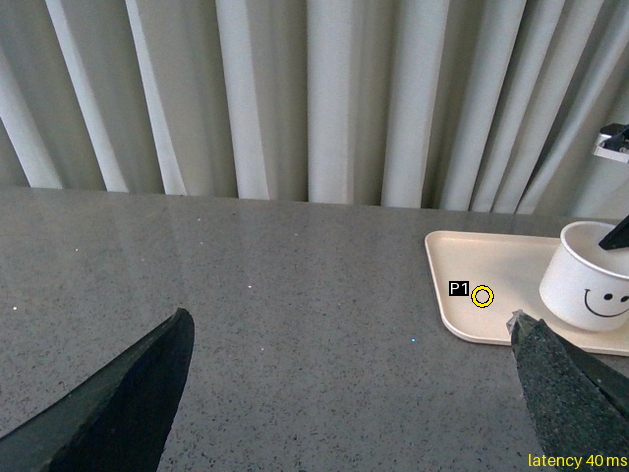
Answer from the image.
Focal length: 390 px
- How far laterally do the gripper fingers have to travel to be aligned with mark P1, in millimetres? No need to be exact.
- 200 mm to the right
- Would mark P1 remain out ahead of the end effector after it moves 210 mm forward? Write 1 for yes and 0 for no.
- 1
